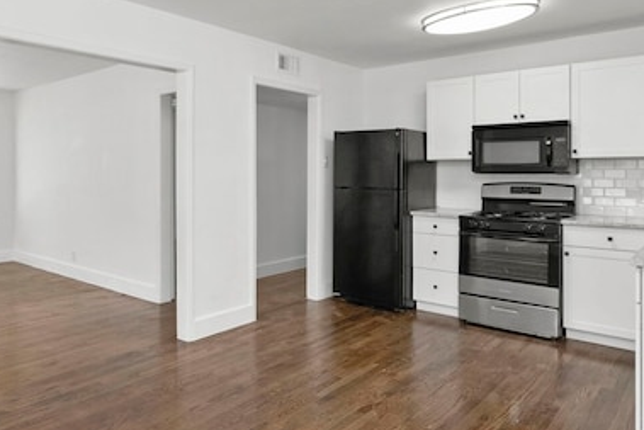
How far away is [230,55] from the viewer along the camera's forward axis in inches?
166

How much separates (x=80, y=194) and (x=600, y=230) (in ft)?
17.6

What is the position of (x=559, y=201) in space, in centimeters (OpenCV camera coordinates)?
(201, -14, 475)

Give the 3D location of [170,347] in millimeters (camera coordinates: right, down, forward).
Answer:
(-1158, 995, 3948)

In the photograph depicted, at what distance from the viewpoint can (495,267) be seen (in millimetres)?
4584

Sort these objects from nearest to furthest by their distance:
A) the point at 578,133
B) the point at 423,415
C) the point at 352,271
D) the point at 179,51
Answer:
the point at 423,415 → the point at 179,51 → the point at 578,133 → the point at 352,271

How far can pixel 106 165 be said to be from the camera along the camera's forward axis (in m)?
5.70

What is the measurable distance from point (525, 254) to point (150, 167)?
3541 millimetres

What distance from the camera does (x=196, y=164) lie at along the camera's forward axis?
398cm

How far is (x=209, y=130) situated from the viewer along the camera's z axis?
4078 mm

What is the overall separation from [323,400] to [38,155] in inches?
224

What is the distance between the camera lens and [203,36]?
156 inches

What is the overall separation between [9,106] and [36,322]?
13.9 ft

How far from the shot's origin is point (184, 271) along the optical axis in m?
4.03

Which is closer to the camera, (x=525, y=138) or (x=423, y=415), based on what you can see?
(x=423, y=415)

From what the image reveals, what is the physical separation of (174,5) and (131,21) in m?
0.32

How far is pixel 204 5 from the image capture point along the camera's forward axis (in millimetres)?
3535

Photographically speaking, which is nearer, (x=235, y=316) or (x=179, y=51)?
(x=179, y=51)

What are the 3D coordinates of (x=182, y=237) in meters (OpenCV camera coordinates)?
(-1.10, 0.17, 3.99)

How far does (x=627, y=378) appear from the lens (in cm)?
364

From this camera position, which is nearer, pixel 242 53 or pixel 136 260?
pixel 242 53

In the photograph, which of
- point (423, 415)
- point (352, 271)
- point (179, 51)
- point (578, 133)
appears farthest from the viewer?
point (352, 271)

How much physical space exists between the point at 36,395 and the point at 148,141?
9.13 ft
